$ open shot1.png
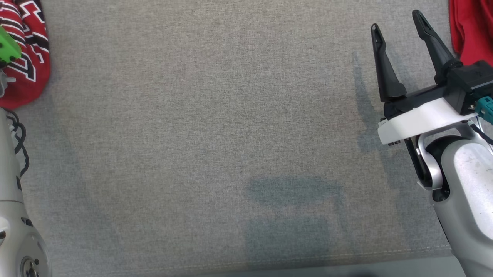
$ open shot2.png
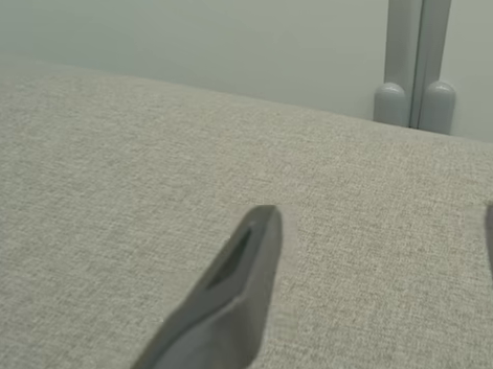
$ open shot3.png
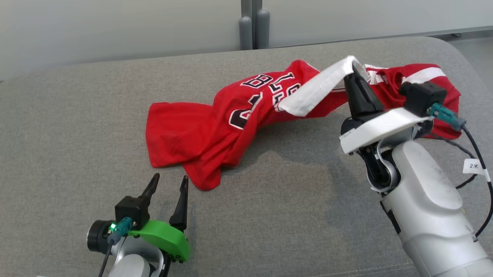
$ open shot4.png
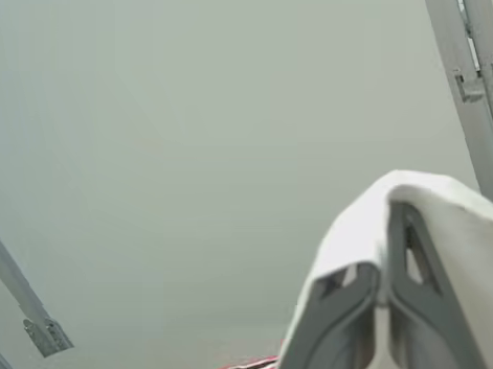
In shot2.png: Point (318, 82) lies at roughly 62.4 cm from the camera.
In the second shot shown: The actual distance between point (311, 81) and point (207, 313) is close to 57.3 cm.
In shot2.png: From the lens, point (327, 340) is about 17.9 cm away.
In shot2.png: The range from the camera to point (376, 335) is 17.8 cm.
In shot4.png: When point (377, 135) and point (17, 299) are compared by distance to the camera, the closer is point (377, 135).
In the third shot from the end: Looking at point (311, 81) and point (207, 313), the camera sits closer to point (207, 313).
